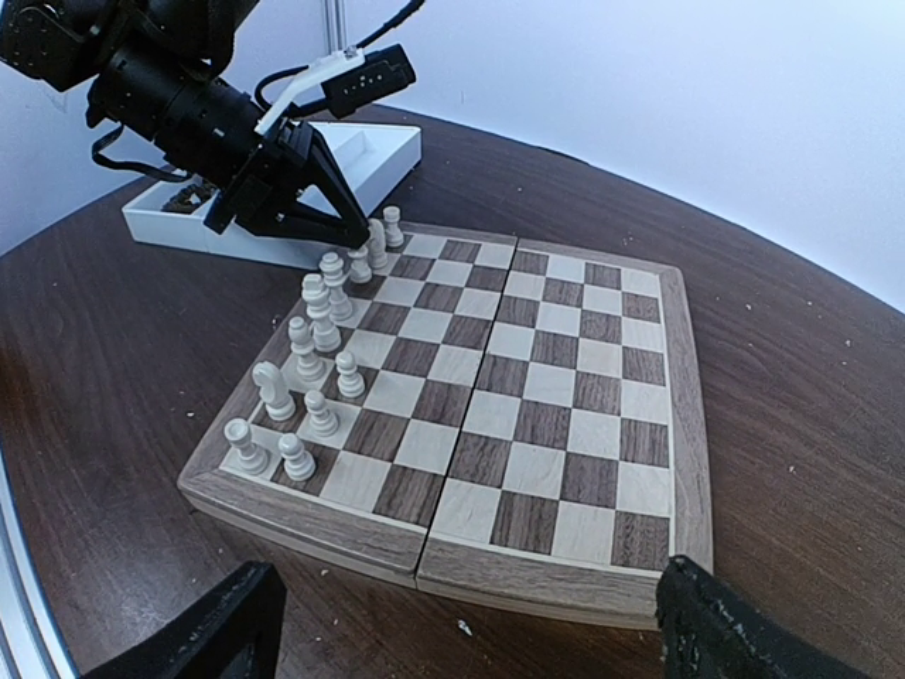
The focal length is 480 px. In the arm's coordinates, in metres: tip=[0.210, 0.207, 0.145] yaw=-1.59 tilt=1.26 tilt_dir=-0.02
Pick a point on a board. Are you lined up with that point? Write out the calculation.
Board: at (514, 466)
Where the gripper would land if lowered vertically: (464, 677)
Error right in the picture ≈ 0.027 m
Error up in the picture ≈ 0.104 m
Picture right, in the arm's axes = (cos(yaw), sin(yaw)) = (cos(-1.59), sin(-1.59)) = (-0.019, -1.000)
Picture up, in the arm's axes = (-sin(yaw), cos(yaw)) = (1.000, -0.019)
Move = error right · picture right + error up · picture up = 0.027 · (-0.019, -1.000) + 0.104 · (1.000, -0.019) = (0.103, -0.029) m
Goal = tip + move = (0.210, 0.207) + (0.103, -0.029) = (0.313, 0.178) m
Length of the move = √(0.103² + (-0.029)²) = 0.107 m
Lined up (within 0.02 m)? 0.107 ≥ 0.02, so no
